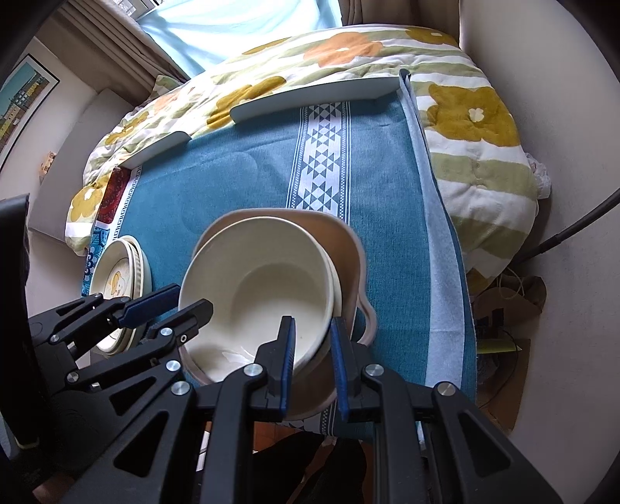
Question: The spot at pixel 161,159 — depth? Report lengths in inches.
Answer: 14.4 in

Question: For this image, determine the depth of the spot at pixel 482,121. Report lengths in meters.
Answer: 0.369 m

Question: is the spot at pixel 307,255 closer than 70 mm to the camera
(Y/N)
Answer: N

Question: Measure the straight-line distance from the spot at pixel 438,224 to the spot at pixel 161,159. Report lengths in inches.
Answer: 18.7 in

